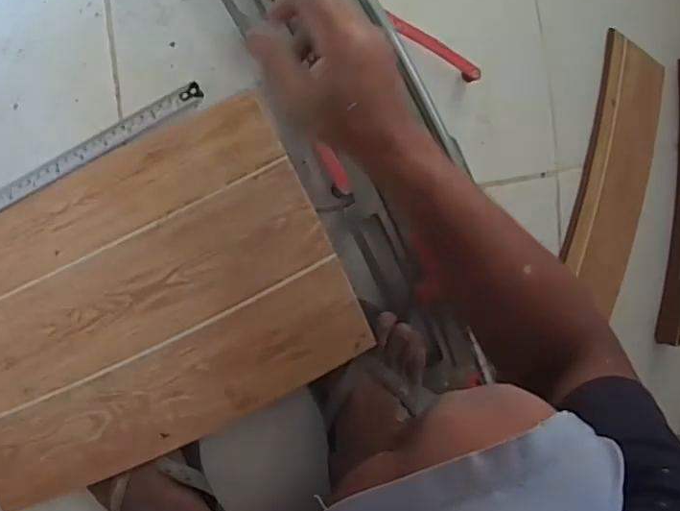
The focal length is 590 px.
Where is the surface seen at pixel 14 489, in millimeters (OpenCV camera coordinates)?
(-295, 242, 483)

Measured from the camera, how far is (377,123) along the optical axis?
0.410 meters

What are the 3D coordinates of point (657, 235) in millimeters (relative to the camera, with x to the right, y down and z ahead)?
(493, -10, 805)

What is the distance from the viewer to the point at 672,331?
817mm

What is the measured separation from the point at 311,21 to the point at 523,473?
1.022ft

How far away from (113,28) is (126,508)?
485mm

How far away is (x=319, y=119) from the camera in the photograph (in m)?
0.414

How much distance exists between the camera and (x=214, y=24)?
1.726ft

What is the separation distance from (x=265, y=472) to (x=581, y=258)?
46.6 cm

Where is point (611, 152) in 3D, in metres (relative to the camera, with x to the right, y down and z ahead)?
(0.378, -0.119, 0.734)

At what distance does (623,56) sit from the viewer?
2.390 ft

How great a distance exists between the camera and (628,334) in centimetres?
80.6

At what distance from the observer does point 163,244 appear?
20.46 inches

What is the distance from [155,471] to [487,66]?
1.846ft

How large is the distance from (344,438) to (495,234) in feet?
0.940

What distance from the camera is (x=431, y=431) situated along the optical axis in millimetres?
273

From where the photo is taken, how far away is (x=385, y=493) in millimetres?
242
